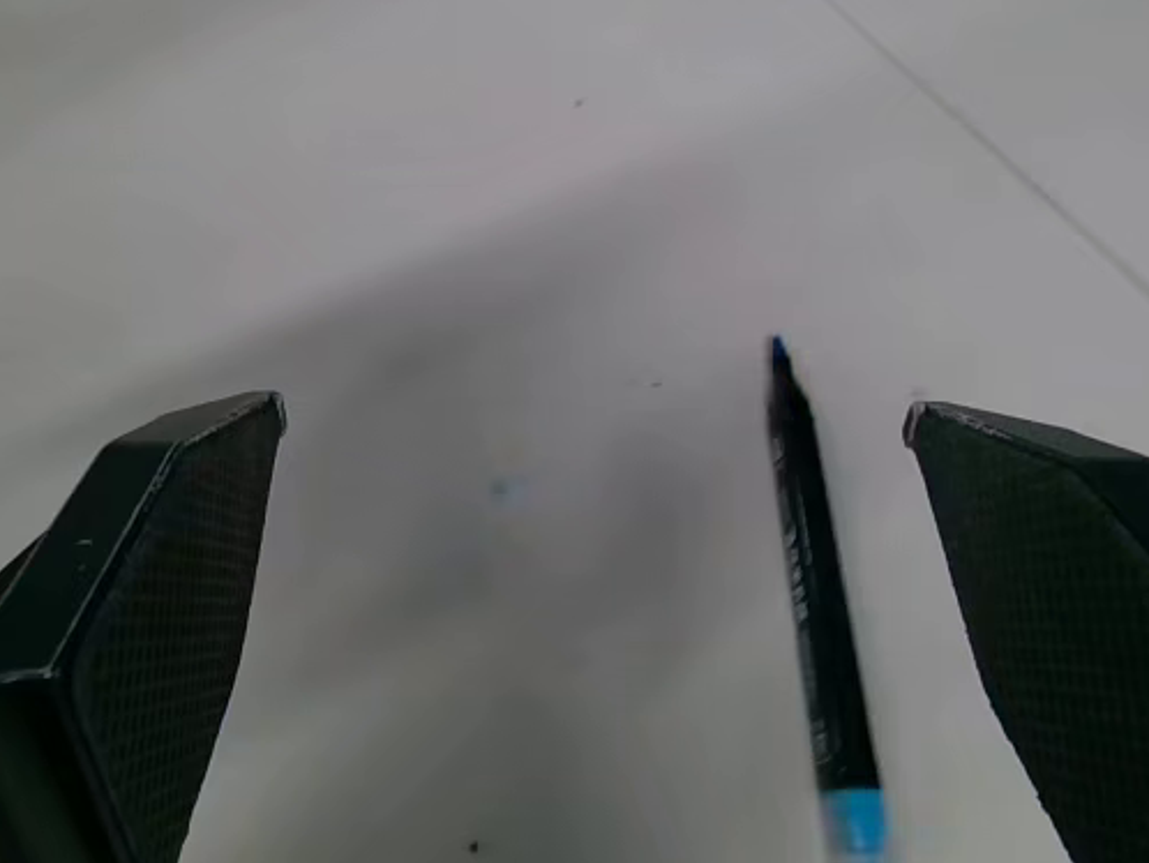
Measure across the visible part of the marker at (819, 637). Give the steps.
Physical size ≈ 1.2 cm
Opposite edges: (797, 641), (852, 633)
Size in the image = √((852 − 797)² + (641 − 633)²) = 56 px
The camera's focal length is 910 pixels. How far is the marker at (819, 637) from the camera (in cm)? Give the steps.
Distance = focal length × physical size ÷ size in the image = 910 × 1.2 ÷ 56 = 19.5 cm
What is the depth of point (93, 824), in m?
0.06
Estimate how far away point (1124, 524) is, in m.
0.07
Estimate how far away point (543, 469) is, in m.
0.21
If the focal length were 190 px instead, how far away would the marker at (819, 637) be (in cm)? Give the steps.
Distance = focal length × physical size ÷ size in the image = 190 × 1.2 ÷ 56 = 4.1 cm
